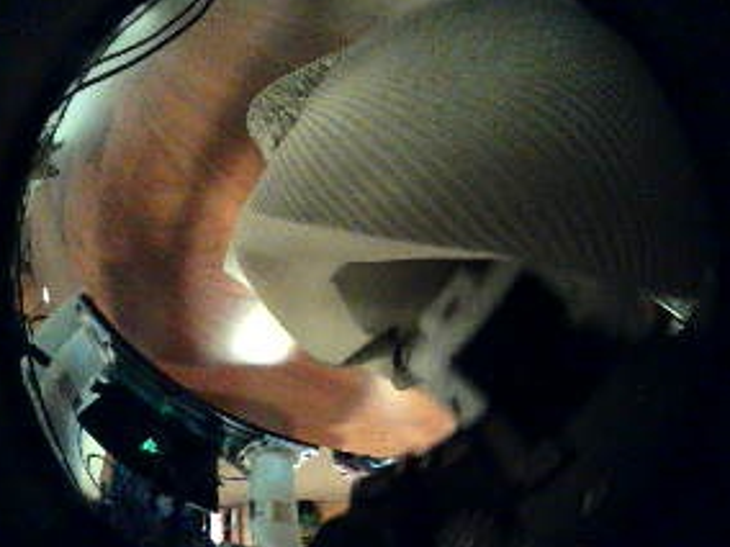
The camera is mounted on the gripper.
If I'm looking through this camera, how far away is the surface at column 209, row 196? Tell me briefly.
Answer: 11.0 cm.
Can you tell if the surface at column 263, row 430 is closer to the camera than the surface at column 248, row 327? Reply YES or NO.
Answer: NO
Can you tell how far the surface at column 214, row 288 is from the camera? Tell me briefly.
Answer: 13.2 cm from the camera.
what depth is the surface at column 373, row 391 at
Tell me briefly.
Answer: Approximately 20.4 cm.
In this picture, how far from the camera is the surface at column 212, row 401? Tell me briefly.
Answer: The camera is 16.5 cm from the surface at column 212, row 401.
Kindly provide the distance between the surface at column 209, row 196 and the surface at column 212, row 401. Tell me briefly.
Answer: 23.1 cm or so.
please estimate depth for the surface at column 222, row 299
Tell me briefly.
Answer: Close to 13.6 cm.
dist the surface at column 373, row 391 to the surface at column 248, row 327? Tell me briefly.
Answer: Somewhere around 15.5 cm.
